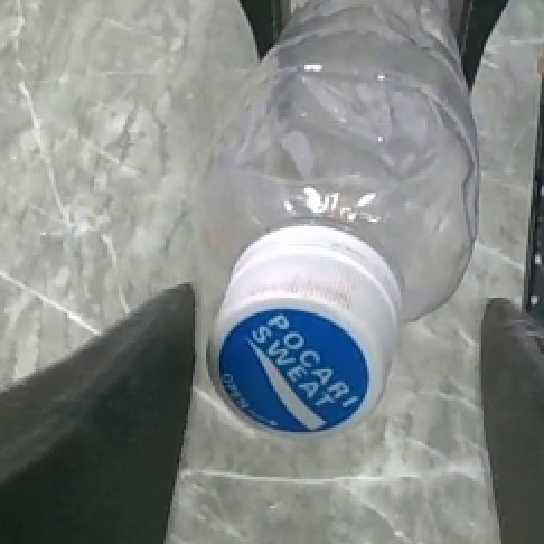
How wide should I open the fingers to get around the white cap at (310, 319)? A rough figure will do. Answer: My estimate is 3cm.
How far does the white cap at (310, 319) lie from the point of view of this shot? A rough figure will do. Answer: 13cm or so.
